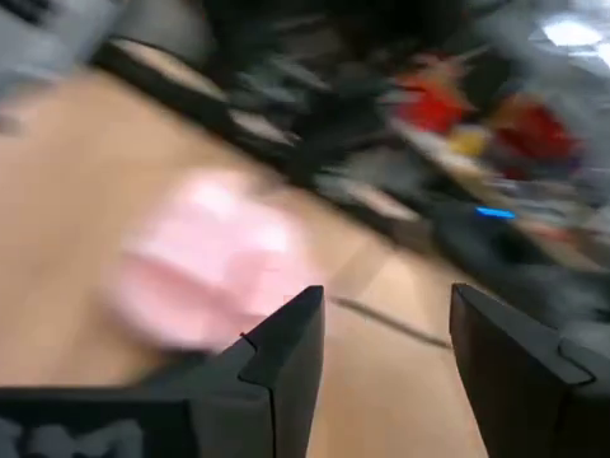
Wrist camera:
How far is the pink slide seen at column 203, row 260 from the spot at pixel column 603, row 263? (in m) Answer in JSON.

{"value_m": 4.218}

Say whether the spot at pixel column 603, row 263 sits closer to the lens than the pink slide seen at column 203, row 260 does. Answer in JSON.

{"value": false}

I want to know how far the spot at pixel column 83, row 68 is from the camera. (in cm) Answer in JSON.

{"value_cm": 56.9}

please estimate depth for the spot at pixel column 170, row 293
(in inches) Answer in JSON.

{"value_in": 13.5}

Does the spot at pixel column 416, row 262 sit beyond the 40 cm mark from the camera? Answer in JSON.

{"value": true}

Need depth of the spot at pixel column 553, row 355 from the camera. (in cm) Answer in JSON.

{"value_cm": 6.3}

